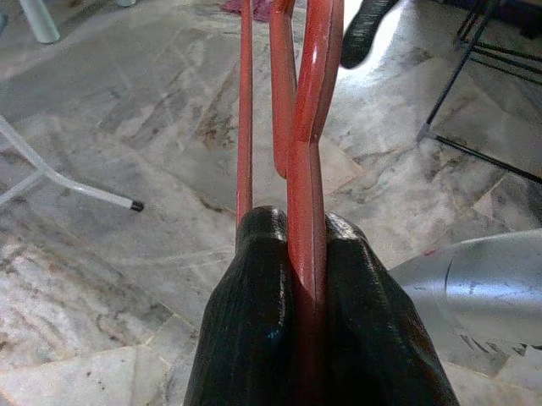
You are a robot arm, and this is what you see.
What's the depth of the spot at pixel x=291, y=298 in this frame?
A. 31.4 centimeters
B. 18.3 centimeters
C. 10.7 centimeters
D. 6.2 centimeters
D. 6.2 centimeters
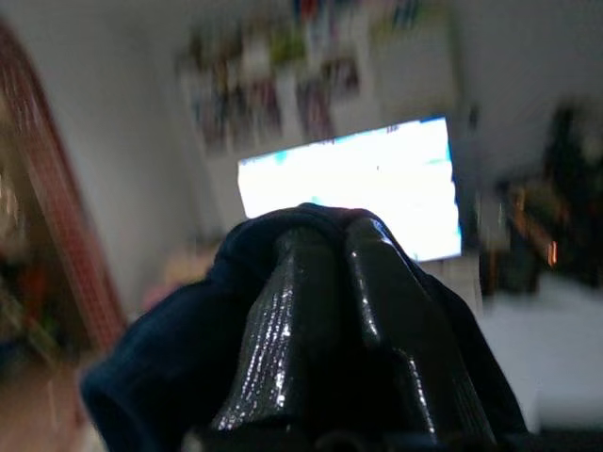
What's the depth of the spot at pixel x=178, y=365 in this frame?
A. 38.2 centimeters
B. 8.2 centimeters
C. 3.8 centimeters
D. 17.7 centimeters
B. 8.2 centimeters
